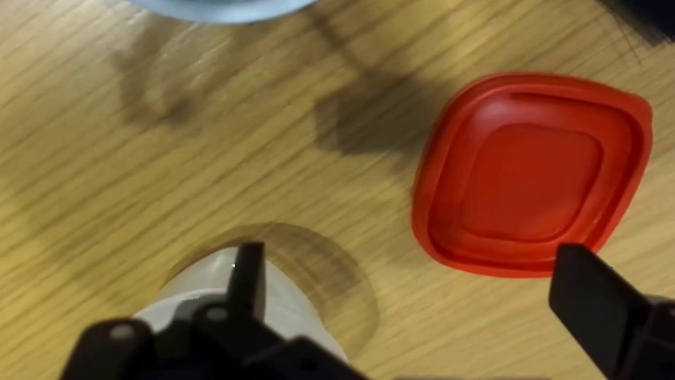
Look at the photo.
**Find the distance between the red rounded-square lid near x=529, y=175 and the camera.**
~0.287 m.

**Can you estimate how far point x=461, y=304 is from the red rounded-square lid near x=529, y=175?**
~0.092 m.

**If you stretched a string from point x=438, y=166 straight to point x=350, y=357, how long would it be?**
~0.145 m.

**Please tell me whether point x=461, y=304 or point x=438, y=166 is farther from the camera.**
Point x=461, y=304.

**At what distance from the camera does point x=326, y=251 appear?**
~0.300 m.

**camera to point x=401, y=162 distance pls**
~0.278 m.

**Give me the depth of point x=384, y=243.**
~0.302 m.

